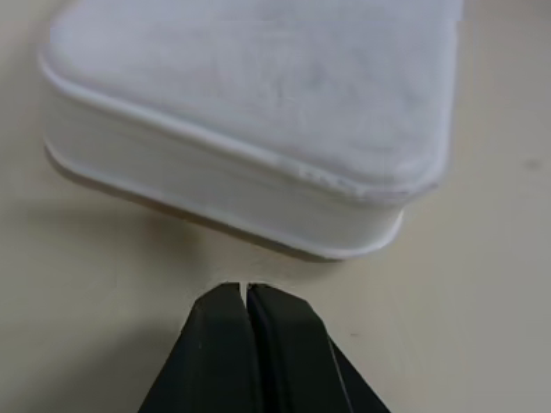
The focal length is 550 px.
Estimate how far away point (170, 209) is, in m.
0.121
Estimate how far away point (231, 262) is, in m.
0.118
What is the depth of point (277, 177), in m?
0.097
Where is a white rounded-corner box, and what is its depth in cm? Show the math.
Location: (253, 81)
Endpoints: (46, 95), (452, 95)
Size in pixels = 452 - 46 = 406 px
True size ~ 7.7 cm
Distance = focal length * true size / size in pixels = 550 * 7.7 / 406 = 10.4 cm
